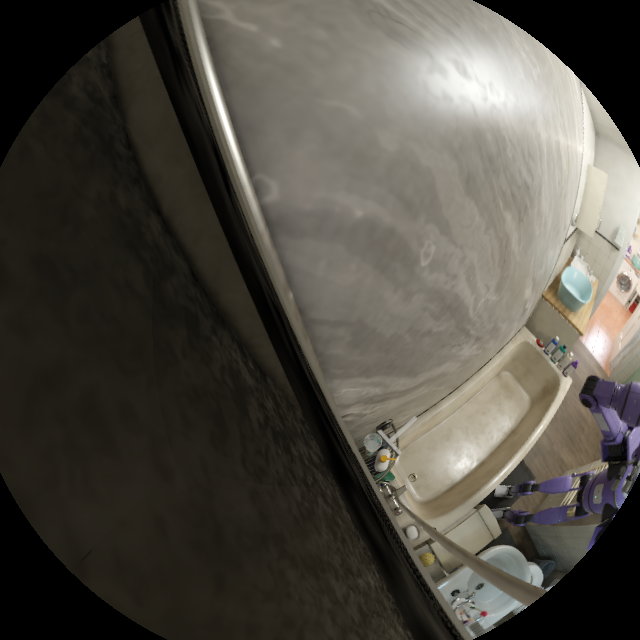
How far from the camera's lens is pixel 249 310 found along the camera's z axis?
1.272 ft

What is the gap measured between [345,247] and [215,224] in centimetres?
20.0

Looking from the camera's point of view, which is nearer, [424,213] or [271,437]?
[424,213]

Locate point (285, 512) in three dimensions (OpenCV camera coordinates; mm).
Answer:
(-45, 250, 195)

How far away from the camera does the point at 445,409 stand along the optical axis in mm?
1081

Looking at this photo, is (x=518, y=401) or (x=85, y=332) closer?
(x=85, y=332)

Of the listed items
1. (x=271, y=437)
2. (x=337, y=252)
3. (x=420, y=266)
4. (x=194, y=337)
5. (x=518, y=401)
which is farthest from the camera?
(x=518, y=401)

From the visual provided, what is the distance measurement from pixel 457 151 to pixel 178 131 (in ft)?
1.155

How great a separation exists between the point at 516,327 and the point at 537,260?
0.785m

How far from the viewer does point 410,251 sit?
0.789ft

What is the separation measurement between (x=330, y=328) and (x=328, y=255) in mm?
103

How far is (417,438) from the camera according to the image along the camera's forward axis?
128.0 centimetres

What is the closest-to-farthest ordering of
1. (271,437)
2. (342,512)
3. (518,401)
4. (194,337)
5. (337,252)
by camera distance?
(337,252) < (194,337) < (271,437) < (342,512) < (518,401)

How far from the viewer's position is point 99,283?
0.090 m

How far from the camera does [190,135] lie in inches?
0.47

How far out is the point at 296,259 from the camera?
194mm

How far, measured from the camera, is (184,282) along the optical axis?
0.820ft

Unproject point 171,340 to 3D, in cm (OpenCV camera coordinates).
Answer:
(-14.4, 2.0, 17.2)

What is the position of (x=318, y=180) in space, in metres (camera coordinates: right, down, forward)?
(-0.001, -0.116, 0.151)

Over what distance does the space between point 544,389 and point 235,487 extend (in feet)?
7.012

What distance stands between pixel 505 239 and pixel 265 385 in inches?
25.04

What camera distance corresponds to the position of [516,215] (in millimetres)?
281

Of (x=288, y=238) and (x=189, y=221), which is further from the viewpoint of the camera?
(x=189, y=221)
